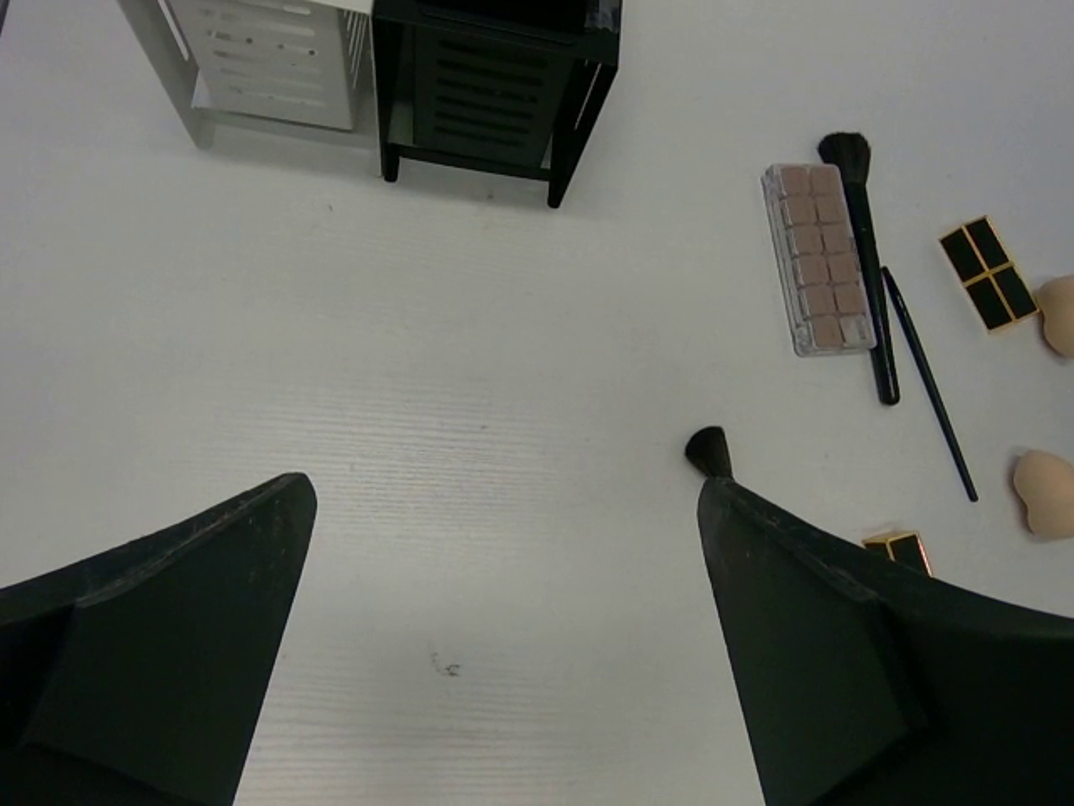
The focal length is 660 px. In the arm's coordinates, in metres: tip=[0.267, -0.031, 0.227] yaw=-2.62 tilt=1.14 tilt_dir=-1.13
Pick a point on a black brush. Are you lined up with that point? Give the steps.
Black brush: pixel (848, 151)
Going straight down, the gripper lands at: (450, 539)
Error right in the image ≈ 0.254 m
Error up in the image ≈ 0.258 m
Image right, in the arm's axes = (cos(yaw), sin(yaw)) = (cos(-2.62), sin(-2.62)) = (-0.867, -0.498)
Image up, in the arm's axes = (-sin(yaw), cos(yaw)) = (0.498, -0.867)
Move = error right × image right + error up × image up = 0.254 × (-0.867, -0.498) + 0.258 × (0.498, -0.867) = (-0.092, -0.350) m
Target = tip + move = (0.267, -0.031) + (-0.092, -0.350) = (0.175, -0.381) m
Length of the move = √((-0.092)² + (-0.350)²) = 0.362 m
Lined up (within 0.02 m)? 0.362 ≥ 0.02, so no
